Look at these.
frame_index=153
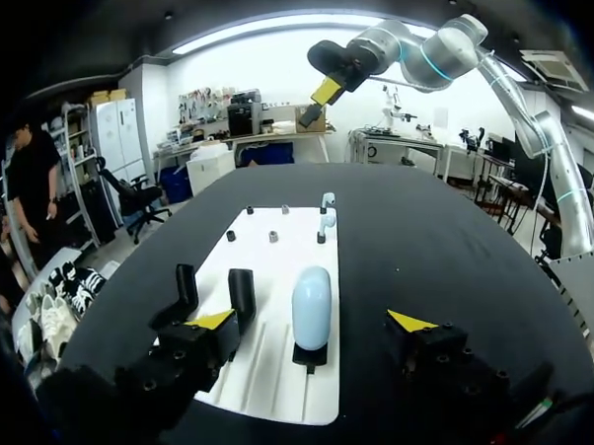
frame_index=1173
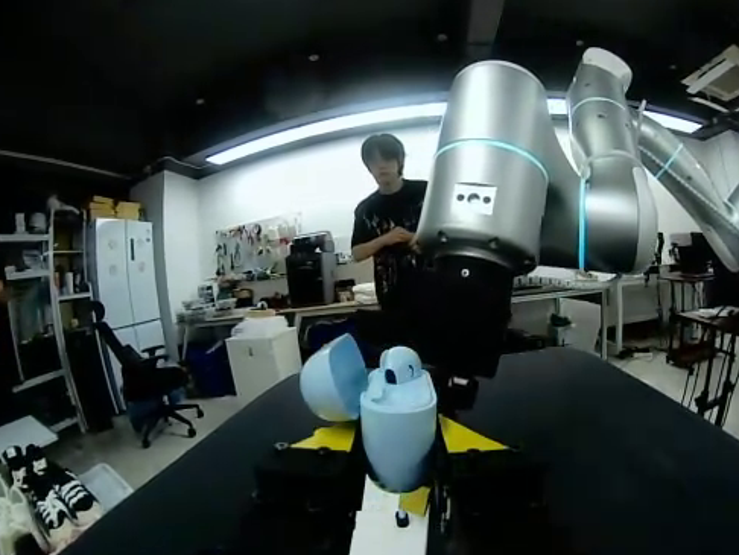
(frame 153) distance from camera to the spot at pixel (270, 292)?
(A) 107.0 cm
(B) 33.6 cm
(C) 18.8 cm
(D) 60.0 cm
C

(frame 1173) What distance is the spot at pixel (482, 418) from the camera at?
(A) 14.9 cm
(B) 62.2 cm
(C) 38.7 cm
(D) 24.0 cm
C

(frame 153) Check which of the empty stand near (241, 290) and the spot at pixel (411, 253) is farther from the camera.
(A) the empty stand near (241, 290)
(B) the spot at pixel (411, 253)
B

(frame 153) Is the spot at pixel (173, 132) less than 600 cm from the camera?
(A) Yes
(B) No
A

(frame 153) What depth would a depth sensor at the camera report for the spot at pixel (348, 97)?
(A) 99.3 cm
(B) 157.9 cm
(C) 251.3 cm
C

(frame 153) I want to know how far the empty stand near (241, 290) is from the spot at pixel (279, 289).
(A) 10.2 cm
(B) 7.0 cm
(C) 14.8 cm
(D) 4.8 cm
D

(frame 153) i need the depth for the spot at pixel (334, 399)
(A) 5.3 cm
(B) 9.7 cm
B

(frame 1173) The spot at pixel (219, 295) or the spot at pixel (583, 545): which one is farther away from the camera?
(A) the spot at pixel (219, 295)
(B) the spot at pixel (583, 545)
A

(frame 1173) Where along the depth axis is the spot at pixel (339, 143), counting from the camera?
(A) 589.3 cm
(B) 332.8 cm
B

